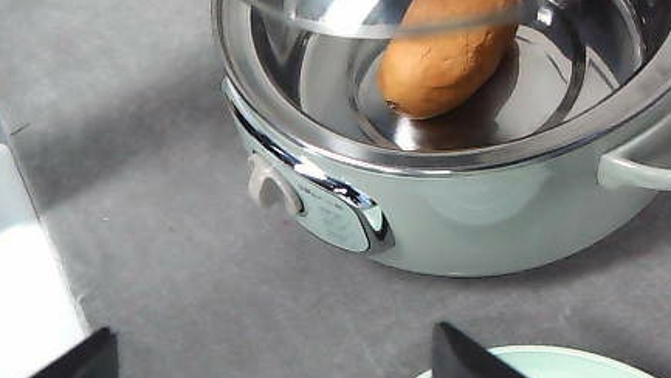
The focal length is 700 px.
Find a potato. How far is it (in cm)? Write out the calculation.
Location: (445, 42)
Edges: (405, 14), (496, 70)
Apparent size = √((496 - 405)² + (70 - 14)²) = 107 px
True size ≈ 5.7 cm
Depth = focal length · true size / apparent size = 700 · 5.7 / 107 = 37.3 cm
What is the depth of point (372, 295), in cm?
40.9
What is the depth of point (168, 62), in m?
0.540
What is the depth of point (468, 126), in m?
0.410
